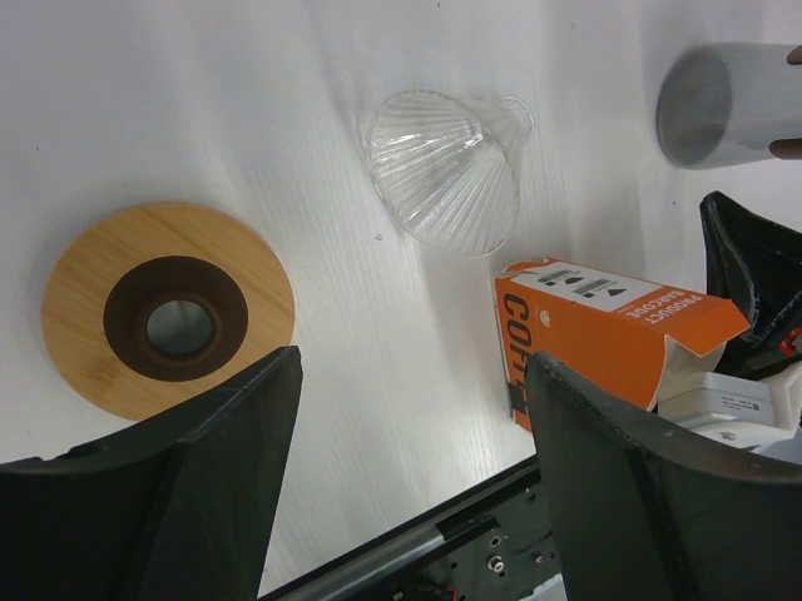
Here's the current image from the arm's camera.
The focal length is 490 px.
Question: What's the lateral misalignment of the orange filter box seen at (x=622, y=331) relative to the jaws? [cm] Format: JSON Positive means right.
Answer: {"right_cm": 10.7}

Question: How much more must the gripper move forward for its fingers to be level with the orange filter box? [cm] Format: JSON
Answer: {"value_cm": 6.7}

